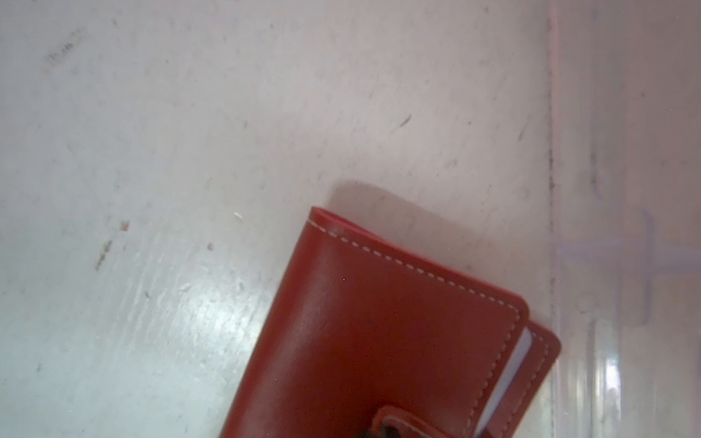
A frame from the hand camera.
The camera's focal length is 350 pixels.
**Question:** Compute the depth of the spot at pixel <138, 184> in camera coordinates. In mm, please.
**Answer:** 108

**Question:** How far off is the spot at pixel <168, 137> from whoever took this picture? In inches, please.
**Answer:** 4.2

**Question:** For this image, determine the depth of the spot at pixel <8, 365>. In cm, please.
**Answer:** 11.7

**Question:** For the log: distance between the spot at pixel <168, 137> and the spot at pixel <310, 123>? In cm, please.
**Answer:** 4.1

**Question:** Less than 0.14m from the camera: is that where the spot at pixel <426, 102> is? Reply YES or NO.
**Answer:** YES

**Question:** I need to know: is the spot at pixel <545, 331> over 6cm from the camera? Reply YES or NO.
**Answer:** YES

